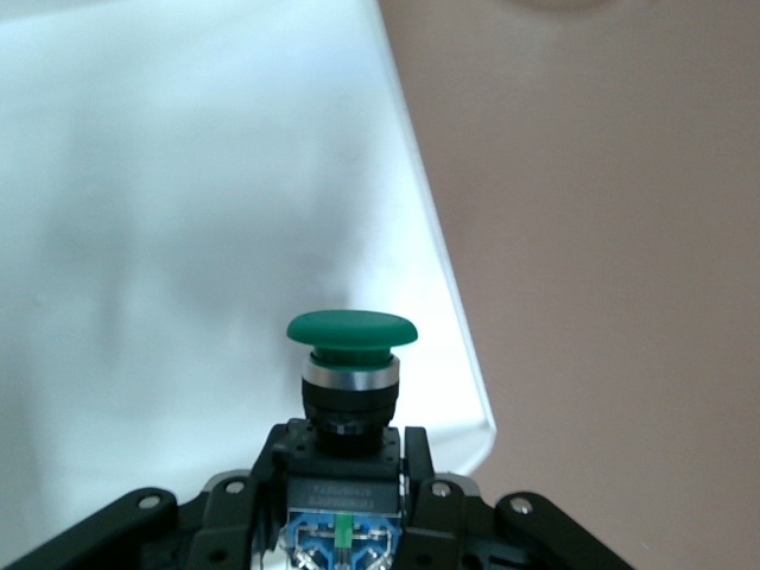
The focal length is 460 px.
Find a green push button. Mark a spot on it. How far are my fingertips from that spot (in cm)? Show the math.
Where the fingertips would meet: pixel (352, 454), depth ≈ 16.4 cm
Green push button: pixel (344, 337), depth ≈ 12.8 cm
Ahead = object depth − fingertip depth = 12.8 − 16.4 = -3.6 cm
Right of the fingertips ≈ 0.0 cm
Down from the fingertips ≈ -4.6 cm
Total distance = √(ahead² + right² + down²) = √((-3.6)² + 0.0² + (-4.6)²) = 5.8 cm
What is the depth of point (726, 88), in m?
0.321
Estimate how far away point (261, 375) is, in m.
0.229
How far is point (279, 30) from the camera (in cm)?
22.8
